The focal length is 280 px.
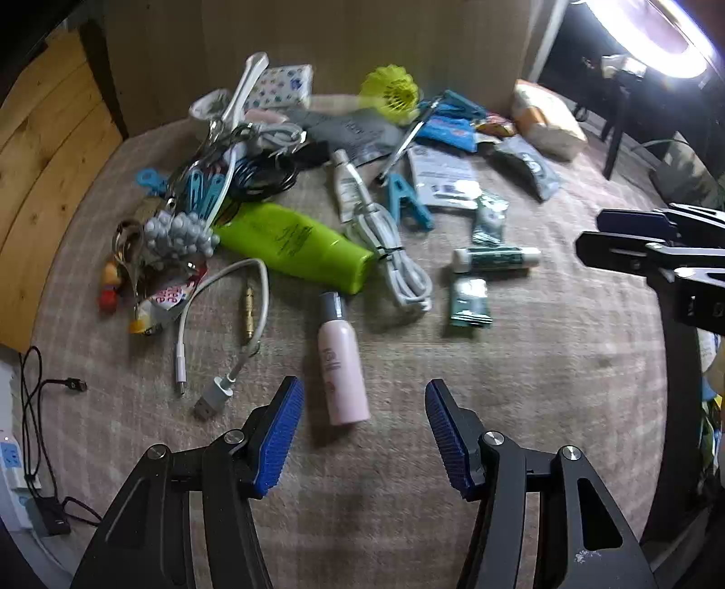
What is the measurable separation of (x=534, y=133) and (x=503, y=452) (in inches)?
13.52

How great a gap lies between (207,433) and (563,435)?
9.51 inches

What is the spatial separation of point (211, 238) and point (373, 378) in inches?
5.91

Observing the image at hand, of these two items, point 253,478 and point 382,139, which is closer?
point 253,478

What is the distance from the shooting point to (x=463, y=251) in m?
0.181

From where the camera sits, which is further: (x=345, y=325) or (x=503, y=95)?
(x=503, y=95)

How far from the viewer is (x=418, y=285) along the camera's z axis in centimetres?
16.7

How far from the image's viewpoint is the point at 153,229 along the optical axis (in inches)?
5.81

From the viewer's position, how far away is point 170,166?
0.766 ft

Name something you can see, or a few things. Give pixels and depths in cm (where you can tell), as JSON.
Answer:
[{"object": "yellow-green shuttlecock", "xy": [392, 93], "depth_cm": 23.3}, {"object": "checked rug", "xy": [521, 408], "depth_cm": 15.4}, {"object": "small brass plug", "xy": [249, 313], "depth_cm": 17.2}, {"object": "pink bottle", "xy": [341, 363], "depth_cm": 15.0}, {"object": "lime-green bottle", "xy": [295, 245], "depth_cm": 17.4}, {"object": "coiled white cable", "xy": [399, 267]}]

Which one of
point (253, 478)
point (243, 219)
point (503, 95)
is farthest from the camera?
point (503, 95)

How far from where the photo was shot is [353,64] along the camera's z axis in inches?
9.44

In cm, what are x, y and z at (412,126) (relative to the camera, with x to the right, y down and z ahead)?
(4.6, -16.9, 22.4)

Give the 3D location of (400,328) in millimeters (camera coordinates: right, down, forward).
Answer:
(23, 15, 173)

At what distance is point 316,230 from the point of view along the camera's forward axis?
0.174 m

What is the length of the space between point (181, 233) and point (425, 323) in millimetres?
169

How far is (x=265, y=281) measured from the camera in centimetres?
16.3

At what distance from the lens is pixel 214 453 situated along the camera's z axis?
2.56 inches
